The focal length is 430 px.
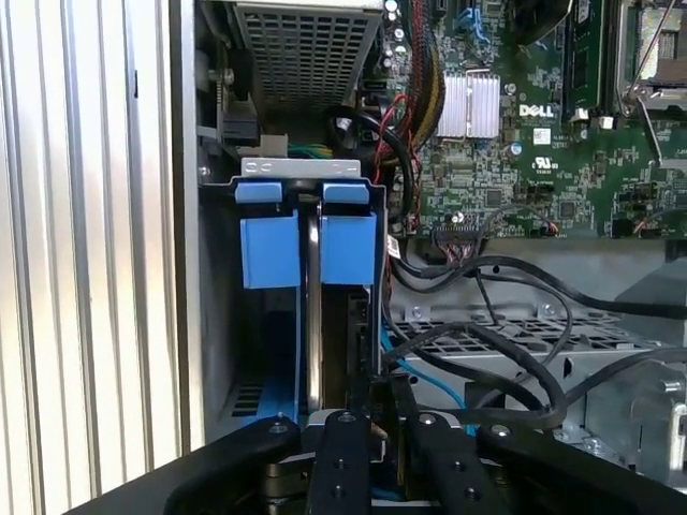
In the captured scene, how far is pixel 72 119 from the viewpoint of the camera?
286 mm

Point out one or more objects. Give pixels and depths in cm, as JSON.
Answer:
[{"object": "disk", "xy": [349, 250], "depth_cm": 16.2}]

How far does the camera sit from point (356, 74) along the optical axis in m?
0.21

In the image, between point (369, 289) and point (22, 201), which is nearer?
point (369, 289)

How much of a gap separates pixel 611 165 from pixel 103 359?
0.40 metres

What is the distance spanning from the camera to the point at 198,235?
0.470ft

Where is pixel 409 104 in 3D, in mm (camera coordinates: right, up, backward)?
(37, 89, -237)

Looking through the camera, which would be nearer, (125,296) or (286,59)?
(286,59)

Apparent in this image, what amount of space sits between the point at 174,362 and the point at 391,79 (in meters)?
0.25

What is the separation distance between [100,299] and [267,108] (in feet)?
0.58

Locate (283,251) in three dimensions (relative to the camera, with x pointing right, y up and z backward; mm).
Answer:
(-22, 4, -160)

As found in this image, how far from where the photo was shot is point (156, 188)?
29.6 centimetres

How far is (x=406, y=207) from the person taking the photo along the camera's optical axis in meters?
0.24

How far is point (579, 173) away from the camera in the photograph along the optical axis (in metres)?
0.32

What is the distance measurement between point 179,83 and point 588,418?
26.2cm

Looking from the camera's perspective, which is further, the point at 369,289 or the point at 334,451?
the point at 369,289

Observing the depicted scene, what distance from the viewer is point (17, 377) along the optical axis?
0.958 feet

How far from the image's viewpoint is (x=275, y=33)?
16.4cm
